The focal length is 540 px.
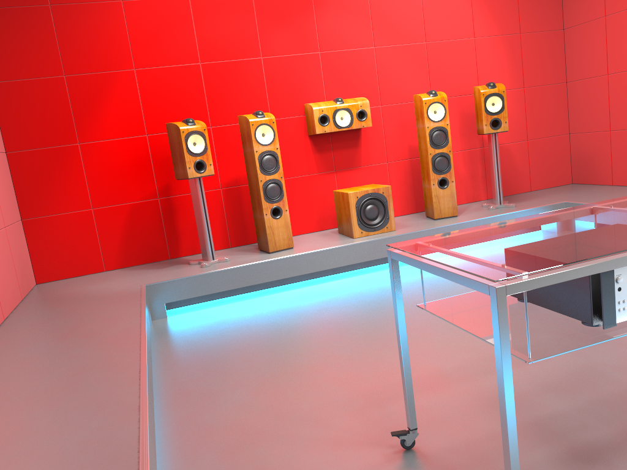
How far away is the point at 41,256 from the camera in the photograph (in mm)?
4112

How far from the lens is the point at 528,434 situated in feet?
5.83

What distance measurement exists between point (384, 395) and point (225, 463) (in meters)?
0.68

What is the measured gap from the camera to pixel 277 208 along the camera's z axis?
4.05 metres

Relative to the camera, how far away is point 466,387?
7.03 ft

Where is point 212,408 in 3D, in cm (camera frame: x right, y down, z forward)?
(-42, 72, 227)

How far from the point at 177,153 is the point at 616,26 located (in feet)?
12.7

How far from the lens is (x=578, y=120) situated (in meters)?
5.27

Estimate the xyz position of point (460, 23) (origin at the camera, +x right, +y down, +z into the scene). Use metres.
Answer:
(1.33, -1.91, 4.91)

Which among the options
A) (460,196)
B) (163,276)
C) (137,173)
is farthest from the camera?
(460,196)

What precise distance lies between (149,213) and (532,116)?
368 cm

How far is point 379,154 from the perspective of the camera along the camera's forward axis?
15.8 feet

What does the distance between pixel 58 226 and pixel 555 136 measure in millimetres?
4593

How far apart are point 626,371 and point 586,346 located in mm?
1037

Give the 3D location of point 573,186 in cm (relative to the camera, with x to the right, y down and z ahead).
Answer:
(253, -47, 528)

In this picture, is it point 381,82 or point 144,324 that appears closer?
point 144,324

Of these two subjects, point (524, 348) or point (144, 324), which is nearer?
point (524, 348)

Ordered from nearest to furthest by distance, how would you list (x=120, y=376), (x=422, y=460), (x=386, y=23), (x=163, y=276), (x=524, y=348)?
1. (x=524, y=348)
2. (x=422, y=460)
3. (x=120, y=376)
4. (x=163, y=276)
5. (x=386, y=23)

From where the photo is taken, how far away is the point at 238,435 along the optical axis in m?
2.02

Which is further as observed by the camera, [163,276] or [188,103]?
[188,103]

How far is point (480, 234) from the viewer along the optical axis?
1635 mm

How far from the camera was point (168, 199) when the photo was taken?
4.34m

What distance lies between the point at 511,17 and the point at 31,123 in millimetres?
4231
